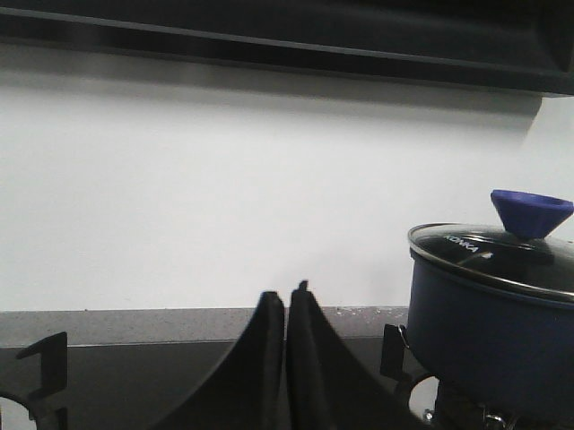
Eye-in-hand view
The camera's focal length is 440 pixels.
Q1. Work out whether the blue knob at (531,212) or the spot at pixel (403,40) is the more distant one.
A1. the spot at pixel (403,40)

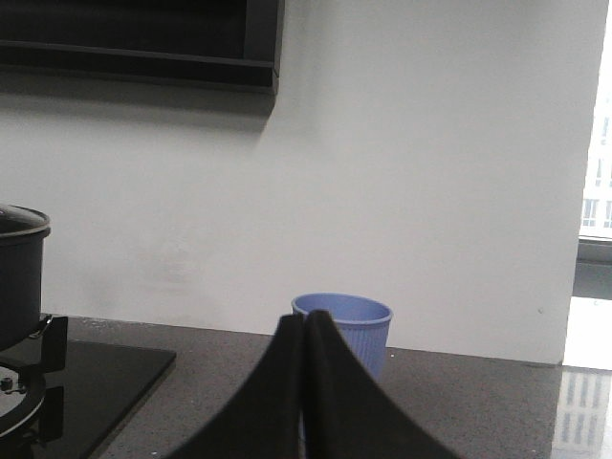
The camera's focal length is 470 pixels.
Q2. Work out whether the spot at pixel (233,312) or the spot at pixel (26,427) is the more distant one.
A2. the spot at pixel (233,312)

